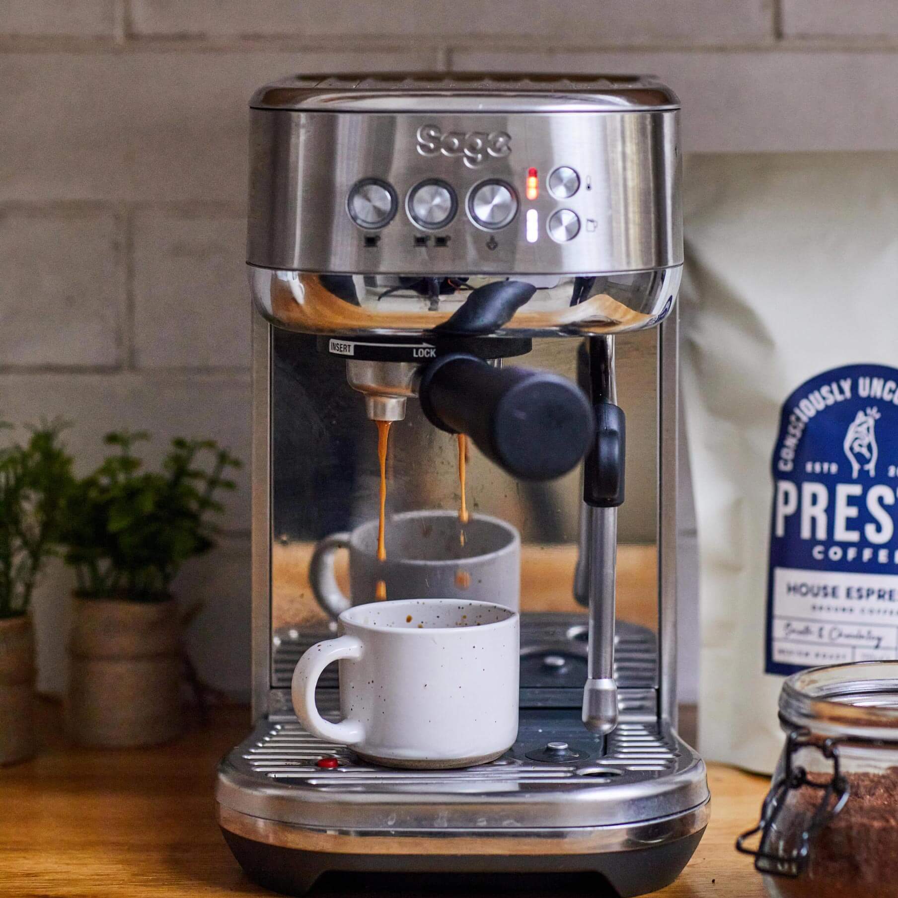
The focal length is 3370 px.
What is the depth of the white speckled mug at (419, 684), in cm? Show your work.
Edges: (291, 682), (518, 682)
True size ≈ 9.0 cm
Apparent size = 518 − 291 = 227 px
Distance = focal length × true size ÷ apparent size = 3370 × 9.0 ÷ 227 = 133.6 cm
